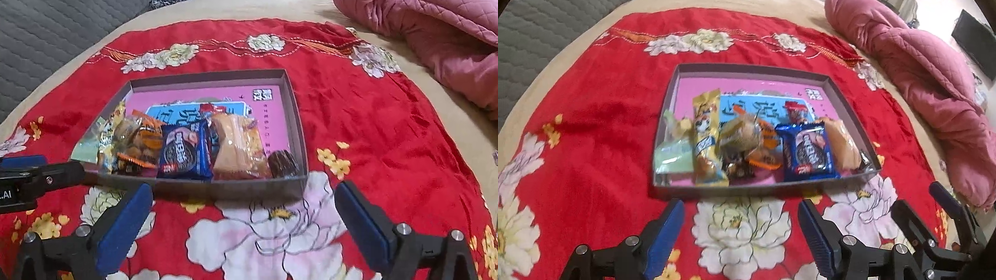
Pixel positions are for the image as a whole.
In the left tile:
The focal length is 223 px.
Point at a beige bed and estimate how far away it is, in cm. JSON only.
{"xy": [247, 2], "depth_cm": 94.9}
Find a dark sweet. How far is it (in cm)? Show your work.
Location: (283, 163)
Edges: (269, 168), (295, 160)
Size in pixels = sqrt((295 - 269)**2 + (168 - 160)**2) = 27 px
Real size ~ 2.8 cm
Distance from the camera = focal length * real size / size in pixels = 223 * 2.8 / 27 = 23.1 cm
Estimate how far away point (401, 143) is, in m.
0.258
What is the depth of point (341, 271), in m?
0.140
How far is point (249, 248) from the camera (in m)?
0.175
